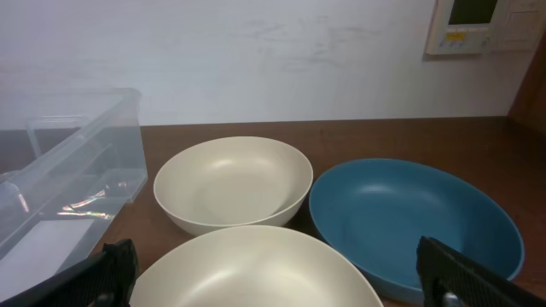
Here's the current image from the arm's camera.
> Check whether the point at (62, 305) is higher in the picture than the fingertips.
No.
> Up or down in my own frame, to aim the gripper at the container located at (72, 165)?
It's down.
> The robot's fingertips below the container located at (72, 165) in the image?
Yes.
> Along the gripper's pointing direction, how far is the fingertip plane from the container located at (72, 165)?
Roughly 18.0 centimeters.
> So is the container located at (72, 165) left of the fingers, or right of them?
From what I can see, left.
